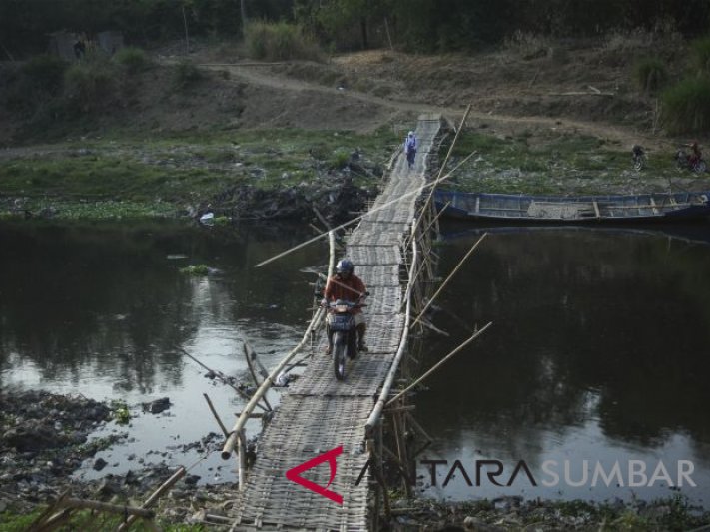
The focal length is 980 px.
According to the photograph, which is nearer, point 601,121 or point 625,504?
point 625,504

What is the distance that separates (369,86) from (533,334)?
20.3 metres

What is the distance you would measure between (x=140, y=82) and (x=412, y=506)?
3008cm

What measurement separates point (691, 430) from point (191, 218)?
17.6m

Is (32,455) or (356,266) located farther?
(356,266)

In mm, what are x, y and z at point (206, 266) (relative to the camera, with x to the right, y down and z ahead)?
(-3336, 0, 21988)

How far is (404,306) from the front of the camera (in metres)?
12.7

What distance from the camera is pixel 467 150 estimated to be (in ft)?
97.3

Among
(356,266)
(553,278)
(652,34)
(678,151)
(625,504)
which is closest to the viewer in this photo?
(625,504)

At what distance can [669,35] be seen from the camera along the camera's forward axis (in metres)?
34.3

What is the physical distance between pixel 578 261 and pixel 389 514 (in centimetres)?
1448

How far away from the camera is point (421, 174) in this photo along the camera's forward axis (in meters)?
23.3

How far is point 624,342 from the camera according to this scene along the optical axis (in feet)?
53.6

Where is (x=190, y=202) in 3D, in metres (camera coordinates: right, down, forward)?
(-4.81, -1.86, 28.61)

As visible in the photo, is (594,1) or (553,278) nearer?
(553,278)

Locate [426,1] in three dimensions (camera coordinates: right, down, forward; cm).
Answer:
(281, -1034, 3835)

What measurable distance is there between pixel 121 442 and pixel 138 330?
510cm

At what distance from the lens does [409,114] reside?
3244cm

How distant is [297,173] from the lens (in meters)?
28.3

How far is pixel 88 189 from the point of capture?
29.8 m

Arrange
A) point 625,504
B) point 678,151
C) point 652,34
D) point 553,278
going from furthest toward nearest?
point 652,34 > point 678,151 > point 553,278 > point 625,504

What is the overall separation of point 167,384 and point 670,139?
20166 mm

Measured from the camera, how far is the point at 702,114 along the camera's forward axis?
2932 cm
